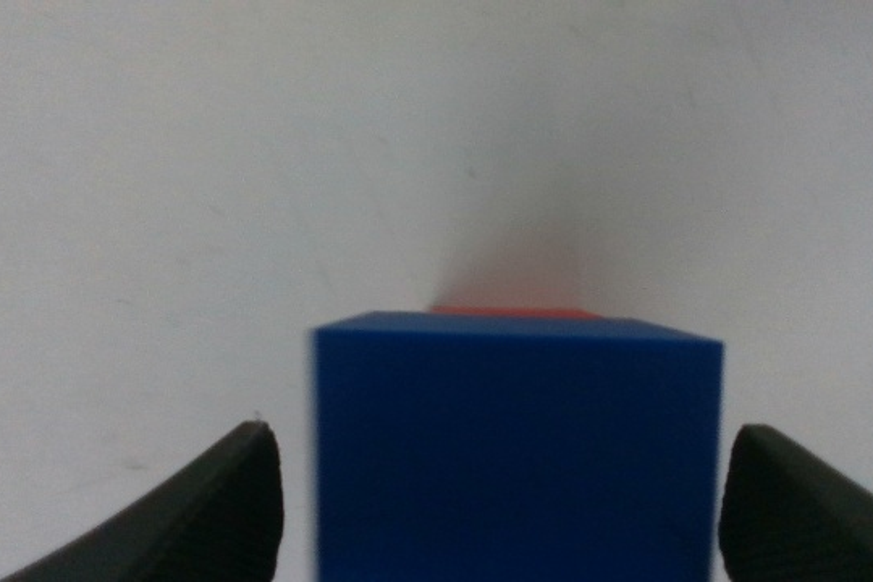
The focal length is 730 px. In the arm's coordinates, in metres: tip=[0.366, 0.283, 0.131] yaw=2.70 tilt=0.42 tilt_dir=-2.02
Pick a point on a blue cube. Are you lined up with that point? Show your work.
Blue cube: pixel (518, 445)
Spot straight below the gripper: (492, 491)
Error right in the image: about 0.004 m
Error up in the image: about 0.008 m
Image right, in the arm's axes = (cos(yaw), sin(yaw)) = (cos(2.70), sin(2.70)) = (-0.904, 0.427)
Image up, in the arm's axes = (-sin(yaw), cos(yaw)) = (-0.427, -0.904)
Move = error right * image right + error up * image up = 0.004 * (-0.904, 0.427) + 0.008 * (-0.427, -0.904) = (-0.007, -0.006) m
Goal = tip + move = (0.366, 0.283) + (-0.007, -0.006) = (0.359, 0.277) m
Length of the move = sqrt((-0.007)^2 + (-0.006)^2) = 0.009 m
Lined up (within 0.02 m)? 0.009 < 0.02, so yes
